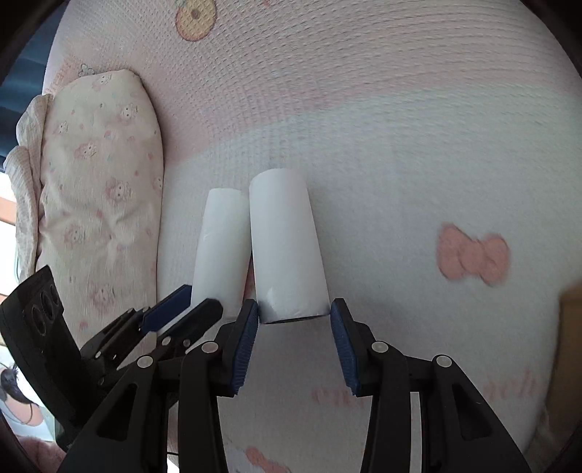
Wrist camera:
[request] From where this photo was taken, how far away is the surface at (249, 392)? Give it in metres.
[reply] Roughly 0.150 m from the viewpoint.
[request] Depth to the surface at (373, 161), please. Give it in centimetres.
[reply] Depth: 14.0 cm.
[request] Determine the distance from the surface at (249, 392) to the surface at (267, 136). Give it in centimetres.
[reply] Around 22.6 cm, point to point.
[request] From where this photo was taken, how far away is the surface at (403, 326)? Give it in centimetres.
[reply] 11.1 cm, roughly.
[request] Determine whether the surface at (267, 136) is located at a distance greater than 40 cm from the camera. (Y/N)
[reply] N
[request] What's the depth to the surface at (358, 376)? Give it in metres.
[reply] I'd say 0.062 m.
